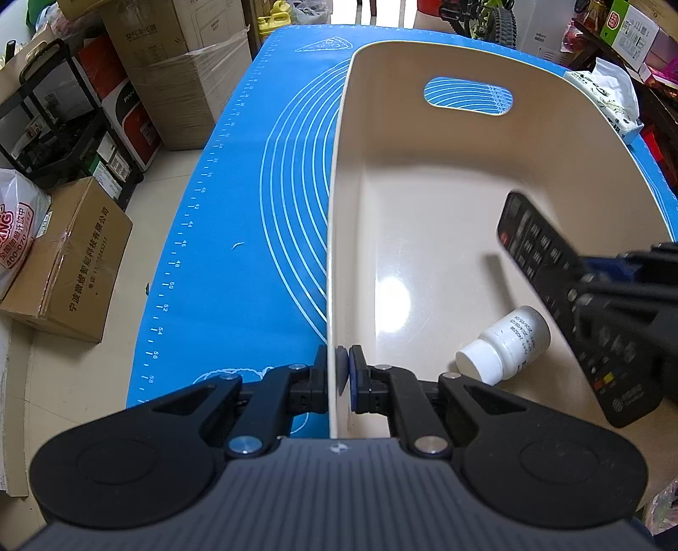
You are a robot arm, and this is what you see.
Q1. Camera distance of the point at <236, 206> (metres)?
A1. 0.268 metres

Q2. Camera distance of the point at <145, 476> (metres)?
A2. 0.040 metres

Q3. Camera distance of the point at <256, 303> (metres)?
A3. 0.229 metres

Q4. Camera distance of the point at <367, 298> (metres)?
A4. 0.222 metres

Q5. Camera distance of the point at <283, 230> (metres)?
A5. 0.255 metres

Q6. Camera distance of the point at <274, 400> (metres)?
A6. 0.077 metres

